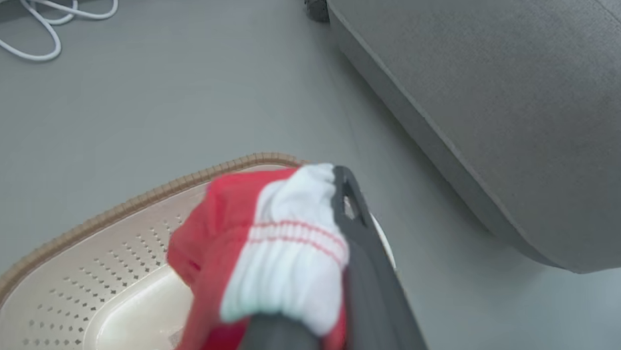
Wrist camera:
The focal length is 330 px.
For this image, is the spot at [341, 85] less than 40 cm away from the camera? Reply YES or NO. -> NO
How much distance lies between the spot at [162, 348] and the seat at [547, 91], point to point? -> From the spot at [162, 348] to the seat at [547, 91] it is 47.4 cm.
Depth estimate for the spot at [162, 348], please. -> From where the picture was taken, the spot at [162, 348] is about 36.6 cm away.
In this picture, how far from the camera is the seat at [547, 91]? -> From the viewpoint of this photo, the seat at [547, 91] is 28.7 cm away.
Of the two, the spot at [107, 55] and the spot at [363, 19], which one is farther back? -> As for the spot at [107, 55] and the spot at [363, 19], the farther away is the spot at [107, 55].
